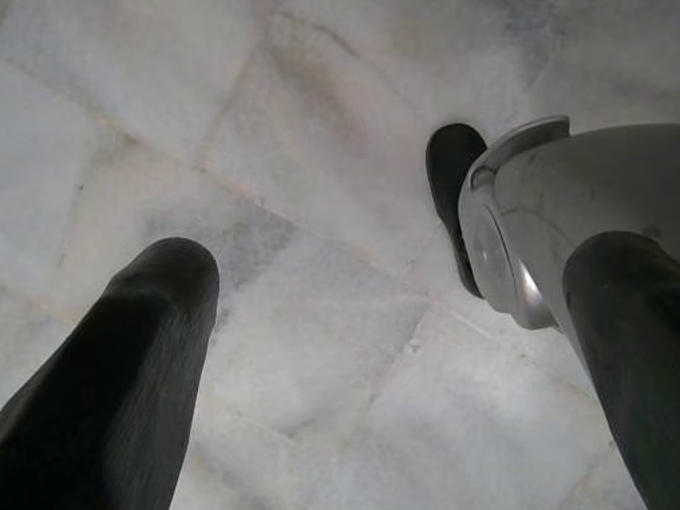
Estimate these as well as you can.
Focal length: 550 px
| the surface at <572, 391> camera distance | 23.7 in. |
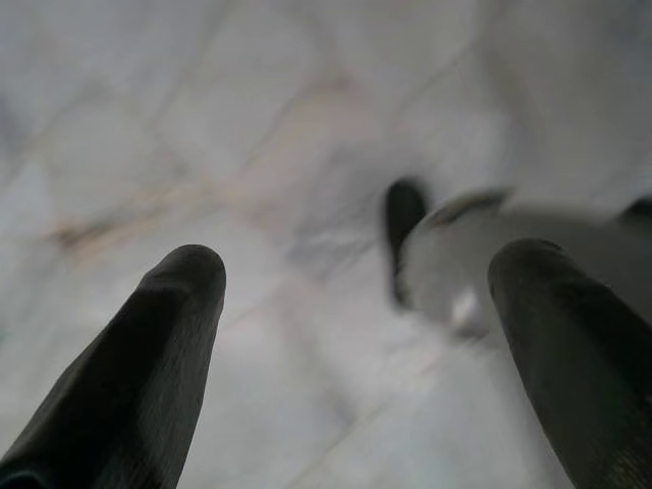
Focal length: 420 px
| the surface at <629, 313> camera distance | 2.7 in. |
